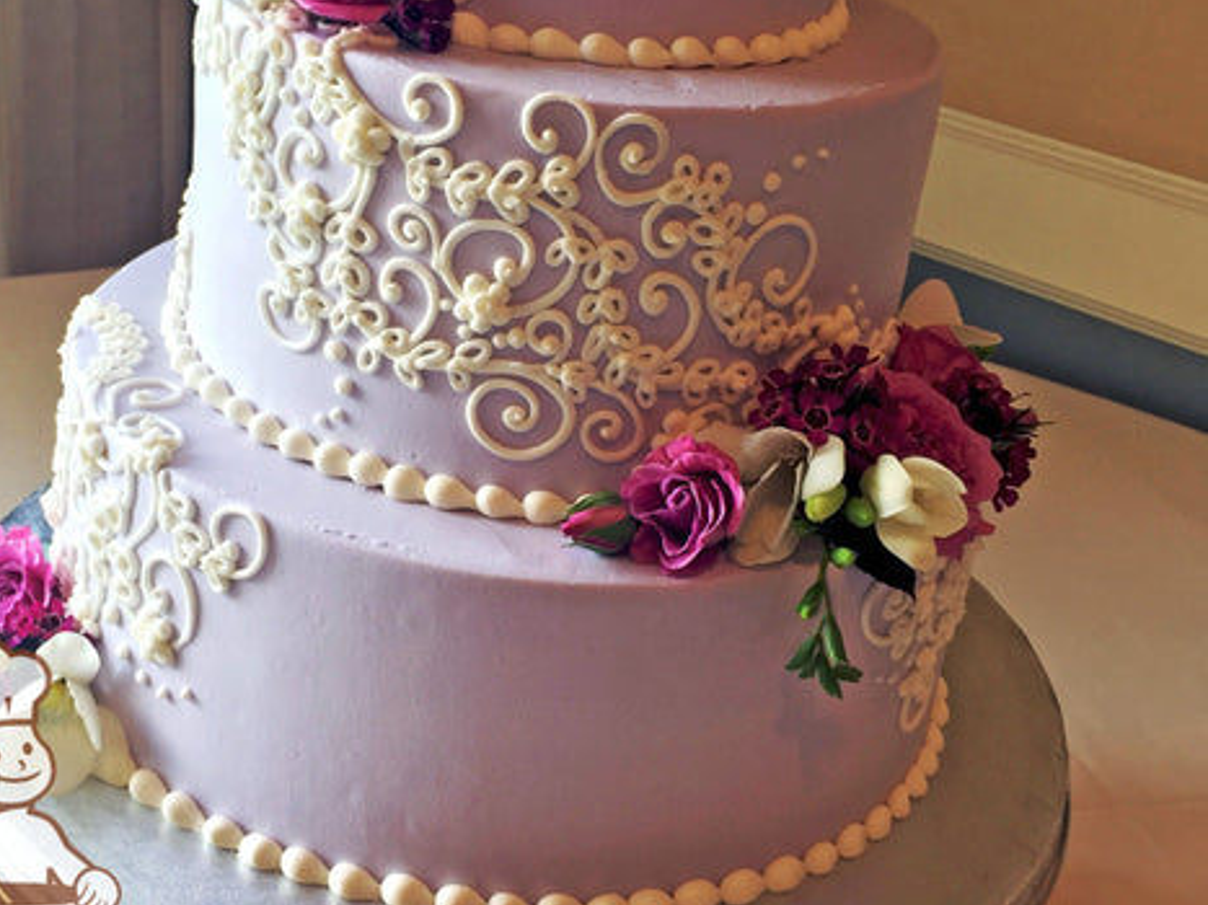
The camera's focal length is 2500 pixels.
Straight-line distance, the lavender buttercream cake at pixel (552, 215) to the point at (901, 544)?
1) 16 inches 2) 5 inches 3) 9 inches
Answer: 2)
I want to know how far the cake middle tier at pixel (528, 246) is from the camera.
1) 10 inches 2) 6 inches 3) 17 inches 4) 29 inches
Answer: 4)
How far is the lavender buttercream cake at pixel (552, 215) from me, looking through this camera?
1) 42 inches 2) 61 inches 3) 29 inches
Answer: 3)
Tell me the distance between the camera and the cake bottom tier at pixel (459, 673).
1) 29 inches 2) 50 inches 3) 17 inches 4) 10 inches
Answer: 1)
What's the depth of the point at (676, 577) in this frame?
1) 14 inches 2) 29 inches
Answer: 2)
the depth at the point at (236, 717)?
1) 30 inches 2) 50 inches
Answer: 1)
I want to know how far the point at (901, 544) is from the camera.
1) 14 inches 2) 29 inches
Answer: 2)
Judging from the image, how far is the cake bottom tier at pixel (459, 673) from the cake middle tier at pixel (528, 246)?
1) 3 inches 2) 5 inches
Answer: 2)
